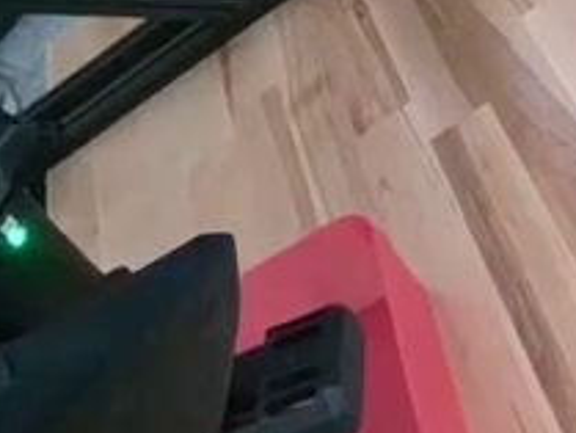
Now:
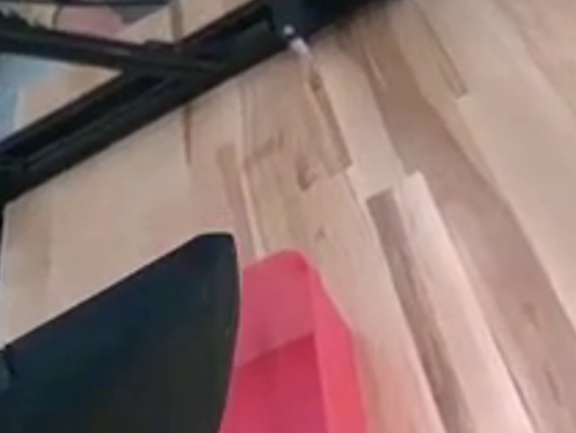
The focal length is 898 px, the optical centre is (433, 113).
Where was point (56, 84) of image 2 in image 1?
[82, 37]
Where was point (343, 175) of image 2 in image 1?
[401, 113]
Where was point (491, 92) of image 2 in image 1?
[560, 3]
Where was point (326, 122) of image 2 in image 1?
[376, 54]
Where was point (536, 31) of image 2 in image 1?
out of view
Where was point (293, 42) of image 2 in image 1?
out of view
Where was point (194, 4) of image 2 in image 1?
out of view
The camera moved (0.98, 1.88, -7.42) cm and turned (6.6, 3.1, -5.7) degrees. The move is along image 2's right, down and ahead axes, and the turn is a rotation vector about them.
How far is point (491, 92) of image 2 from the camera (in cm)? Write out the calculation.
In image 1: (560, 3)
Lens distortion: small
Without the rotation = (560, 3) rotated by (-6.6, -3.1, 5.7) degrees = (515, 118)
Parallax in y = 118 - 92 = 26 px
Pixels from centre = 118 - 113 = 5 px
Depth = (focal length · move down - pixels from centre · move ahead) / parallax = (898 · 1.88 - 5 · (-7.42)) / 26 = (1688.24 - (-37.1)) / 26 = 1725.34 / 26 = 66.4 cm
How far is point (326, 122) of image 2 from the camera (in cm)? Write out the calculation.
In image 1: (376, 54)
Lens distortion: small
Without the rotation = (376, 54) rotated by (-6.6, -3.1, 5.7) degrees = (328, 150)
Parallax in y = 150 - 122 = 28 px
Pixels from centre = 150 - 113 = 37 px
Depth = (focal length · move down - pixels from centre · move ahead) / parallax = (898 · 1.88 - 37 · (-7.42)) / 28 = (1688.24 - (-274.54)) / 28 = 1962.78 / 28 = 70.1 cm
